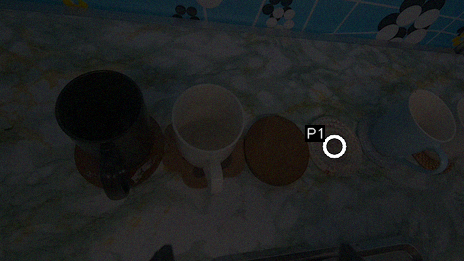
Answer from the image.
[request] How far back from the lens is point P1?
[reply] Somewhere near 41.9cm.
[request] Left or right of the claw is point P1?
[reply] right
